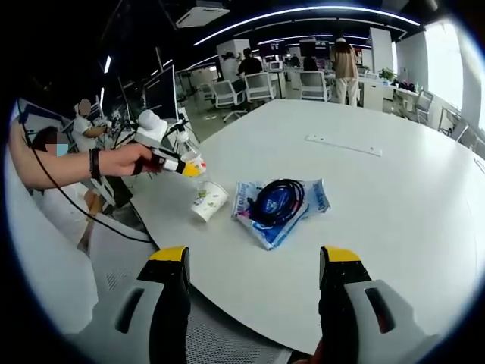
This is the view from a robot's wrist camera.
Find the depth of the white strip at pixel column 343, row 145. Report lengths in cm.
48.9
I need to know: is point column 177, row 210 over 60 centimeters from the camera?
No
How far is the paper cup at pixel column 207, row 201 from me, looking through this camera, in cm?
33.5
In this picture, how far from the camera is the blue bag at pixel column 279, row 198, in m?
0.326
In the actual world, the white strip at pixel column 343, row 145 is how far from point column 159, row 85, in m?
0.797
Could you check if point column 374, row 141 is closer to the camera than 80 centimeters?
Yes
